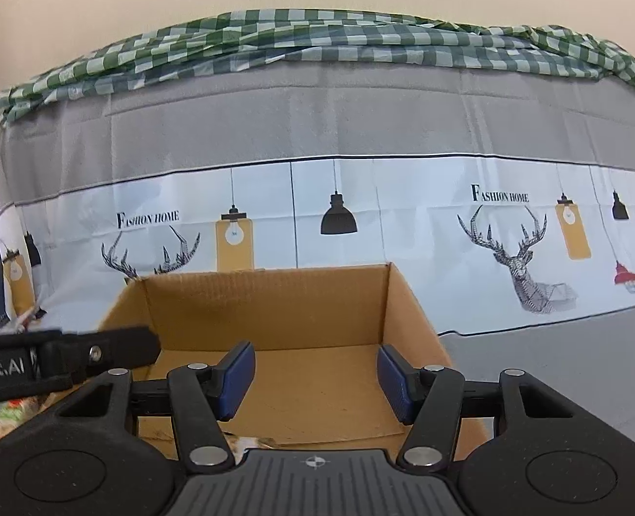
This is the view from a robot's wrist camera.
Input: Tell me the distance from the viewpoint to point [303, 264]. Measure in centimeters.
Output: 58.1 cm
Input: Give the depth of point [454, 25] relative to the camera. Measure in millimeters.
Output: 586 mm
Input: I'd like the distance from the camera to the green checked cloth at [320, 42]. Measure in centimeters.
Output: 54.6 cm
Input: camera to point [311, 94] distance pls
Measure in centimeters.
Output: 57.1 cm
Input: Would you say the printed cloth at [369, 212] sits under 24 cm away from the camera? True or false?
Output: false
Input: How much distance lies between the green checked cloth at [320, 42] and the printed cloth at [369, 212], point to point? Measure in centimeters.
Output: 31.0 cm
